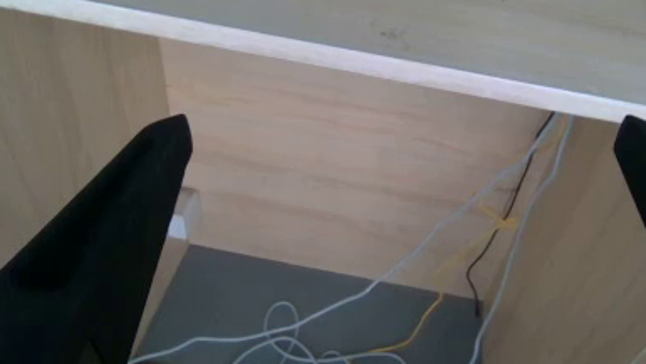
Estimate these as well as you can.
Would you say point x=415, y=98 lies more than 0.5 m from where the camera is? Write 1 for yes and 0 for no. 1
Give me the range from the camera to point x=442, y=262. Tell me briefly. Its depth is about 1.208 m.
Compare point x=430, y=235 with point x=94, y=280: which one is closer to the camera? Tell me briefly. Point x=94, y=280 is nearer.
